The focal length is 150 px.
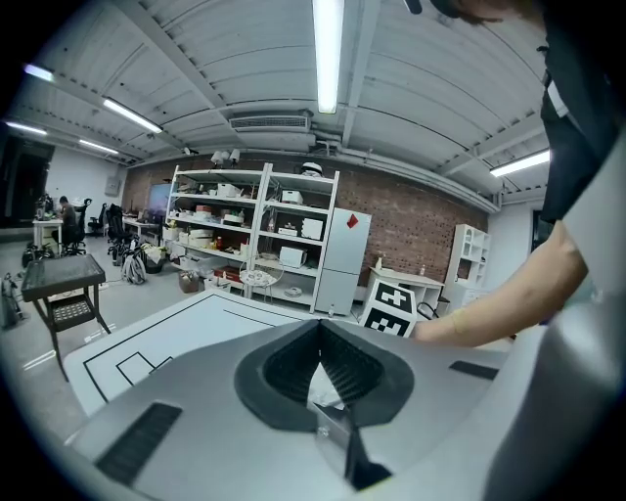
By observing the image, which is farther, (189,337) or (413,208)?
(413,208)

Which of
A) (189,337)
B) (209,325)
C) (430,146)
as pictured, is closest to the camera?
(189,337)

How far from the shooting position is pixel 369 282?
249.3cm

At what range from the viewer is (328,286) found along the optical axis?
200.7cm

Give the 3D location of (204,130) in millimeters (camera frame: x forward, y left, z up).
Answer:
(2087, 2265, 2422)

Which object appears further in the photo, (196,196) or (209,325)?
(196,196)

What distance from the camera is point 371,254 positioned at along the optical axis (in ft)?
8.304

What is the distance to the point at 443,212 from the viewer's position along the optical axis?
2391 millimetres

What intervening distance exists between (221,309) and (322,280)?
162.6 cm

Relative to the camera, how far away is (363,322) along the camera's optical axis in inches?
7.05

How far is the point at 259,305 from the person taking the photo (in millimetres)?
534

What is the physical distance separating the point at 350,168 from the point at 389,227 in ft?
4.156

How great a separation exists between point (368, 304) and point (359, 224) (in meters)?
1.855

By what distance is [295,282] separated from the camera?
248.1 centimetres

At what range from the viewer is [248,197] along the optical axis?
81.59 inches

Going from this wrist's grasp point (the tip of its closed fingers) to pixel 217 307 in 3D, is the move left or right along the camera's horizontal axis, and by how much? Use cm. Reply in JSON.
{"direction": "left", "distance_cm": 35.8}

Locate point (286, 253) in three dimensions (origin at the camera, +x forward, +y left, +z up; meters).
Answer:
(1.953, 0.405, -0.060)

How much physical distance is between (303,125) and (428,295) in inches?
134.96

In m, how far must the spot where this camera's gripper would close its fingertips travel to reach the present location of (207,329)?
0.423

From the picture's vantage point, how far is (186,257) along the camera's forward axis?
2010mm

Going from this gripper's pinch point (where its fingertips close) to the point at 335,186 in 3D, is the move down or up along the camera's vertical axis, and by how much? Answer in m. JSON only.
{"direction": "up", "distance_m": 0.868}

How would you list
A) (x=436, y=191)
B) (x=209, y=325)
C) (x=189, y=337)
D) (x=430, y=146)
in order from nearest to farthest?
1. (x=189, y=337)
2. (x=209, y=325)
3. (x=430, y=146)
4. (x=436, y=191)

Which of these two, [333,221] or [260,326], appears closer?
[260,326]

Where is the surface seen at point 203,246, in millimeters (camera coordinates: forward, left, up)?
(2061, 1820, 54)

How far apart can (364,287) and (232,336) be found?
2532 mm

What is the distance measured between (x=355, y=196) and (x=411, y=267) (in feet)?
5.577

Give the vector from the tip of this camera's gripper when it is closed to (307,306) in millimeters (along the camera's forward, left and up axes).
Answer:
(2040, 139, -816)
